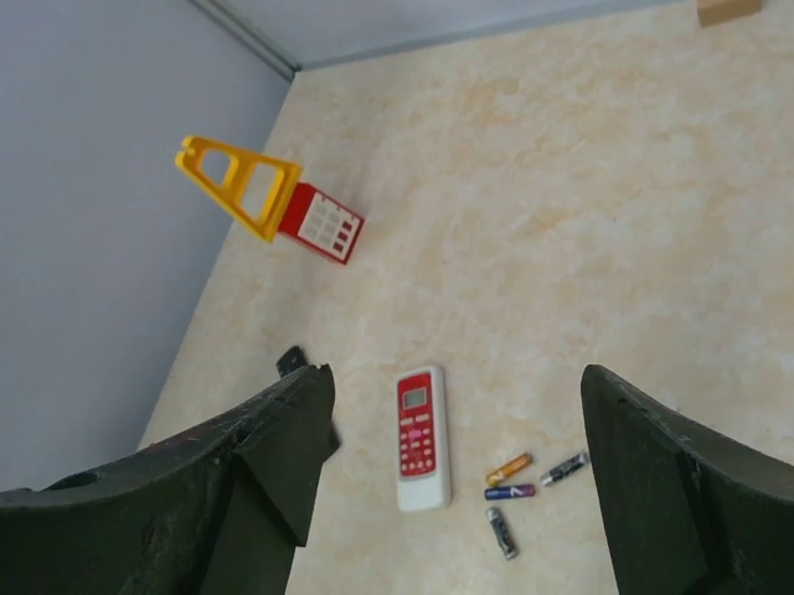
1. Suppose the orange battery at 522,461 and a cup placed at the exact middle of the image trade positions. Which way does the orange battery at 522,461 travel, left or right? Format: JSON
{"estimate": "left"}
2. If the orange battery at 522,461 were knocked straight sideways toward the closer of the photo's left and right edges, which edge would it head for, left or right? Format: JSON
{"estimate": "right"}
